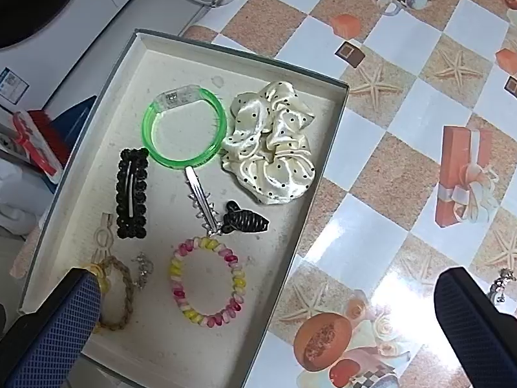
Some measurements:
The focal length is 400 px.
(1) Work out how far the shallow white tray at (309, 197) is from the small metal charm at (499, 284).
Solution: ~18.9 cm.
(2) Edge to edge, how wide is the cream scrunchie?
Solution: ~7.1 cm.
(3) How far is the checked tablecloth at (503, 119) to the cream scrunchie at (271, 142)?
Solution: ~22.9 cm.
(4) From the camera, how far is the cream scrunchie?
Solution: ~31.8 cm.
(5) Depth of the black barrette from the viewer?
Solution: ~33.6 cm.
